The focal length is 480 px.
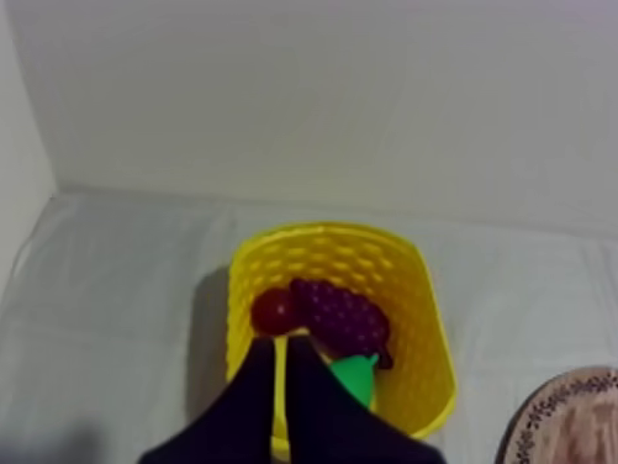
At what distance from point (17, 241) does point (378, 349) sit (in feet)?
1.558

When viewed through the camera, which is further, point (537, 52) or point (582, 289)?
point (582, 289)

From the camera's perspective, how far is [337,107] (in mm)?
564

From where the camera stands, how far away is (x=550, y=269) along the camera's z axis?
2.133 feet

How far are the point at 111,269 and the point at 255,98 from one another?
0.927 ft

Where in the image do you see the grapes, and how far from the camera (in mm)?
(342,315), 502 mm

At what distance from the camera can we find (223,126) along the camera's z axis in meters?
0.584

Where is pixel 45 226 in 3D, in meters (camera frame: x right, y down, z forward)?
(-0.375, -0.009, 0.606)

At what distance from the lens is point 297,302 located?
1.715ft

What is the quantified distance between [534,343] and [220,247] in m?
0.431

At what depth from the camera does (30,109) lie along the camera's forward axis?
0.539 m

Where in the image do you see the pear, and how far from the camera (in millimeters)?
[357, 373], 468 millimeters

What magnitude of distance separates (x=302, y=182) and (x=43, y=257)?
1.216 ft

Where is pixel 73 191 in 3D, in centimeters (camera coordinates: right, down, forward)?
(-35.4, -6.2, 65.7)

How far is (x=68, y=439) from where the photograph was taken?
1.382 ft

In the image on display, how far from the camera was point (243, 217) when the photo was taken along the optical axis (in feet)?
2.120

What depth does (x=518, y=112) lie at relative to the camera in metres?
0.554

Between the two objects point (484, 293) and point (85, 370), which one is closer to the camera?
point (85, 370)
